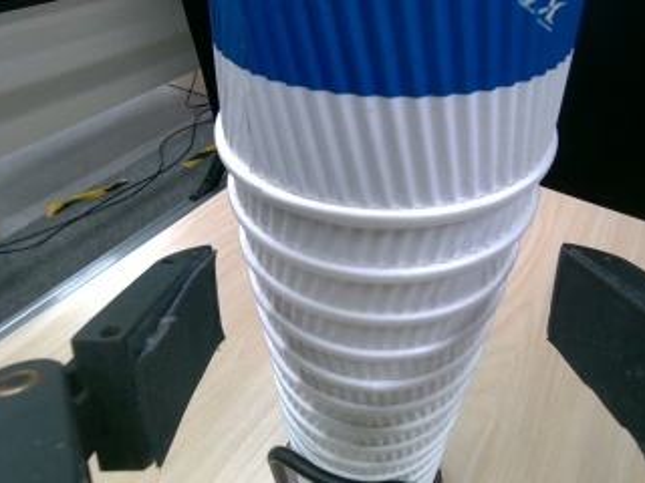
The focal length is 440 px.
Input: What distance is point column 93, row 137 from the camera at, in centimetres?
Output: About 191.1 centimetres
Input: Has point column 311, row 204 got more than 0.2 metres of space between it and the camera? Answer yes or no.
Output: No
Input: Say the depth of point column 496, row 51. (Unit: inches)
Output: About 2.4 inches
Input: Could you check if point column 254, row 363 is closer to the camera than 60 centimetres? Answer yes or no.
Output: Yes
